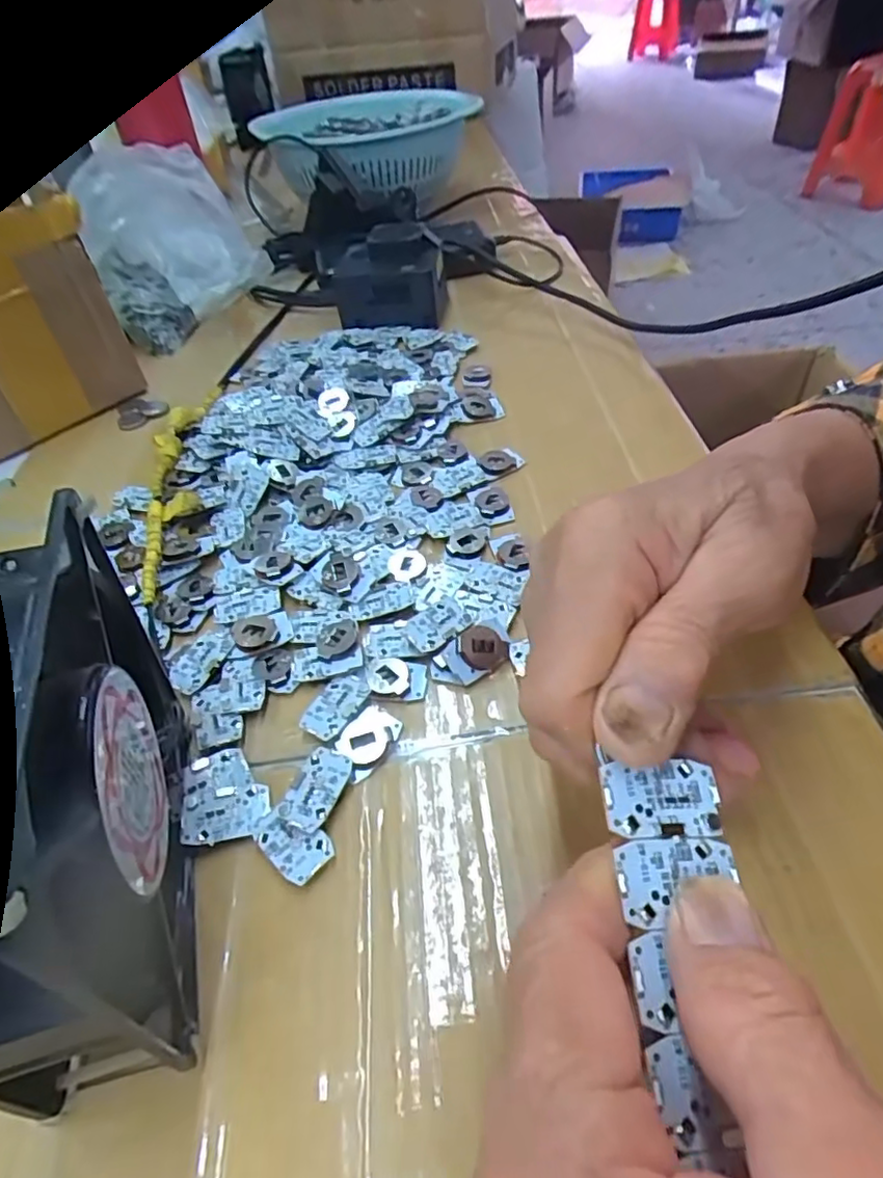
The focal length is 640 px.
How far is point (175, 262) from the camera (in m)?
0.428
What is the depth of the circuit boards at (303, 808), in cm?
22.2
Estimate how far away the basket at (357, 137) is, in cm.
64.6
